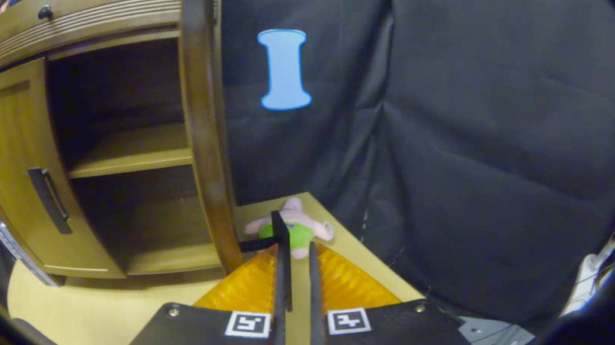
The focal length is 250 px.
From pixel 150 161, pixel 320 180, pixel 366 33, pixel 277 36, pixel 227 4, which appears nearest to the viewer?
pixel 150 161

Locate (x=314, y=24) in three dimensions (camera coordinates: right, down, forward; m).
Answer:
(0.029, -0.503, 0.610)

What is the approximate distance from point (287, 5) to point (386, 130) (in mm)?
610

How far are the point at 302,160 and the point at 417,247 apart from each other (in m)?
0.595

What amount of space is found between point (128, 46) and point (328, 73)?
1.943 feet

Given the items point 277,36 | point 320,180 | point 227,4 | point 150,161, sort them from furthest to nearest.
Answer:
point 320,180 > point 277,36 > point 227,4 > point 150,161

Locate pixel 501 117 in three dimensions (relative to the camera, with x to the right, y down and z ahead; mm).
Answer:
(525, -146, 489)

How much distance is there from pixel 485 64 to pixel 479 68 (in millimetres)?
26

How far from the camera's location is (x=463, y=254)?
2.210 ft

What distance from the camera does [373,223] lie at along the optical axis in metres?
1.092

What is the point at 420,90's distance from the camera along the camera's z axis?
69.0 centimetres

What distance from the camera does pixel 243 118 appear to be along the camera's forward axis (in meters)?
0.662

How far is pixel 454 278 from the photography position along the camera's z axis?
28.04 inches

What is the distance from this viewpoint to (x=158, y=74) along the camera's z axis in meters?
0.433

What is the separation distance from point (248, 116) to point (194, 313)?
2.158 feet

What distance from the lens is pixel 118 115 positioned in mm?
429

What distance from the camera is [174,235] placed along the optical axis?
0.447m

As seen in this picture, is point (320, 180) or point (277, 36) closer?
point (277, 36)

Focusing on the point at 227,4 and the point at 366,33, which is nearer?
the point at 227,4

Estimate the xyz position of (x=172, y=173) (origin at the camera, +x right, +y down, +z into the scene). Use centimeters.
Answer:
(-34.9, 1.2, 56.5)

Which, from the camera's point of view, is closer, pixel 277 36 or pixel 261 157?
pixel 277 36

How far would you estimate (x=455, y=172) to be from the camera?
66.1cm

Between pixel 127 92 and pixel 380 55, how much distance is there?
79.3cm
